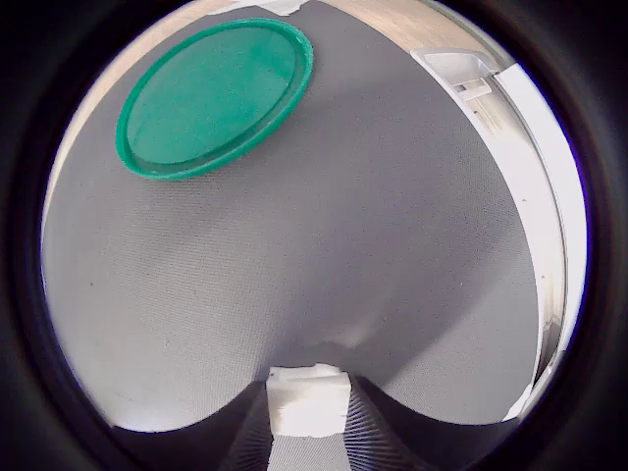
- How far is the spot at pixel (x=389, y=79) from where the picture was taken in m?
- 0.080 metres
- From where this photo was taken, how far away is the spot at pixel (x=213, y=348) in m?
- 0.077 metres
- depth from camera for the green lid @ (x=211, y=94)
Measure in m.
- 0.075 metres
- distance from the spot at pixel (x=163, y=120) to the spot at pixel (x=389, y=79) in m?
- 0.085 metres
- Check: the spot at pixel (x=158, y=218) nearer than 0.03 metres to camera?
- nope
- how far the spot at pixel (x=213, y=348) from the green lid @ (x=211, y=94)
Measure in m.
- 0.086 metres
